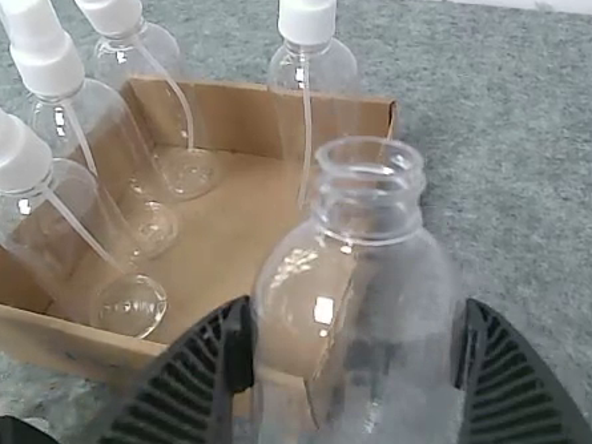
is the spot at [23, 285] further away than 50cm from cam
no
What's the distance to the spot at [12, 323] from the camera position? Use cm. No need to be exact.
The depth is 26cm.
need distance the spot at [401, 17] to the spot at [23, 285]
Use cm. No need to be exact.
Roughly 30cm in a straight line.
